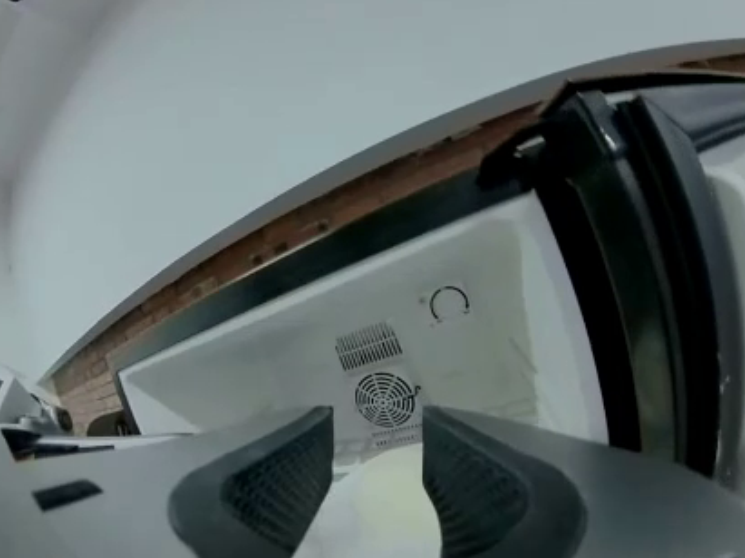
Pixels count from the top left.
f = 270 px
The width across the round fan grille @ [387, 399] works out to 77 mm.
